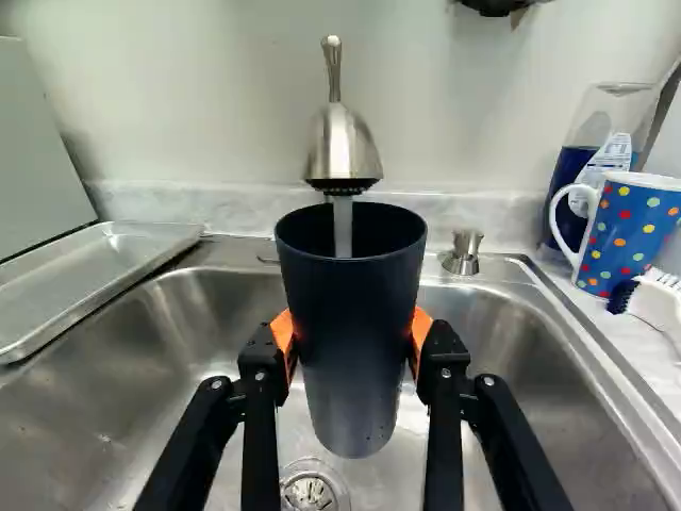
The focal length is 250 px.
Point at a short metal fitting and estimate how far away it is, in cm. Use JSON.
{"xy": [464, 252], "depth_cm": 36.5}
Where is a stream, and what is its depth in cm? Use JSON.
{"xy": [343, 225], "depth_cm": 16.2}
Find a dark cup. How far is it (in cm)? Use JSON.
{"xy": [351, 331], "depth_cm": 11.5}
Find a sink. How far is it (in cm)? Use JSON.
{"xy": [161, 342], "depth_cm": 38.2}
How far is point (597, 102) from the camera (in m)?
0.315
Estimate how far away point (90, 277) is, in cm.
37.1
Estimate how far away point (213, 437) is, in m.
0.110
